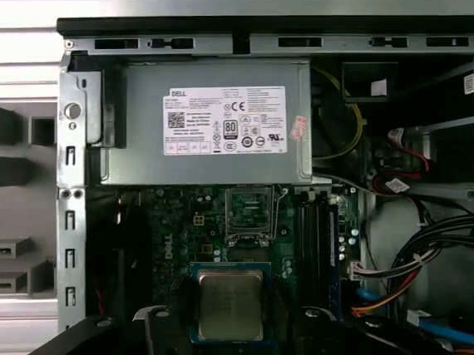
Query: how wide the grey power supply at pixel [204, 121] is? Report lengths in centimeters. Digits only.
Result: 7.9
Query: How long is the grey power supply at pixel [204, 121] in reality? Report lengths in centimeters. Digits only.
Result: 11.6
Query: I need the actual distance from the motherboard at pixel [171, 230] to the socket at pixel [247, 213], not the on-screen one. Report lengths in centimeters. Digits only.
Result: 8.2
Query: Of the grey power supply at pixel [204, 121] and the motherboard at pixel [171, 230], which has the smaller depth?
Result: grey power supply
